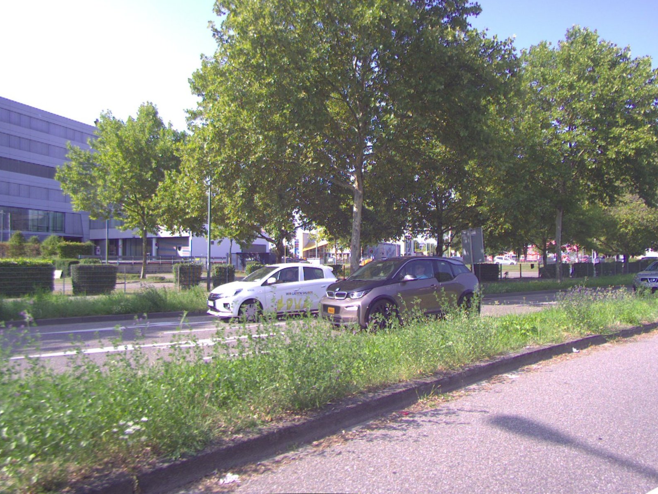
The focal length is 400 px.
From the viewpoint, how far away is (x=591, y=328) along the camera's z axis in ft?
24.0

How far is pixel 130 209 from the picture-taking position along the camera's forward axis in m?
33.2

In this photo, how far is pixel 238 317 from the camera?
10501 millimetres

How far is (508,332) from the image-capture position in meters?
5.57

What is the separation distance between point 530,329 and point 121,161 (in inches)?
1136

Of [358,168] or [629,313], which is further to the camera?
[358,168]

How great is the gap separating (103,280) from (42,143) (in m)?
64.3

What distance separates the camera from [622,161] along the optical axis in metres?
26.5

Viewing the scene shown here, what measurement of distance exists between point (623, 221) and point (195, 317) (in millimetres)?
47273

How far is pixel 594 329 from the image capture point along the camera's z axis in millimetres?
7290

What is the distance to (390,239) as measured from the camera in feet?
102

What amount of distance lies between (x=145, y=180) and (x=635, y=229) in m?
47.5

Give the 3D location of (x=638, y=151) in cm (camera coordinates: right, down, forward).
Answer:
(1558, -462, 2109)

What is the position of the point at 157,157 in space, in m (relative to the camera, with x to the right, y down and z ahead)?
(-12.43, -6.19, 28.92)

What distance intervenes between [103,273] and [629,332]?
1977cm

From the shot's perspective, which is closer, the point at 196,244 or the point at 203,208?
the point at 203,208

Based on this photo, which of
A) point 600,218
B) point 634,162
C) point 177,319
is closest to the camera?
point 177,319

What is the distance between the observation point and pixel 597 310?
8688mm

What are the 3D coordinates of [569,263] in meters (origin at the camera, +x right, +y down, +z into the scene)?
(23.34, 1.52, 40.31)

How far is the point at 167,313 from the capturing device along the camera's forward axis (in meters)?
11.3

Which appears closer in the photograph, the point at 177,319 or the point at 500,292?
the point at 177,319

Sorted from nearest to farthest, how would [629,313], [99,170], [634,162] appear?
[629,313], [634,162], [99,170]

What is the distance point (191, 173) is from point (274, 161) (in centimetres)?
407
